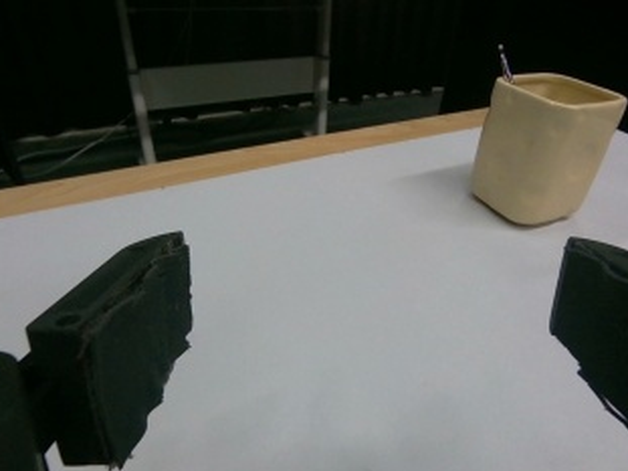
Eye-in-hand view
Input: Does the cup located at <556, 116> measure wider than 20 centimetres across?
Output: No.
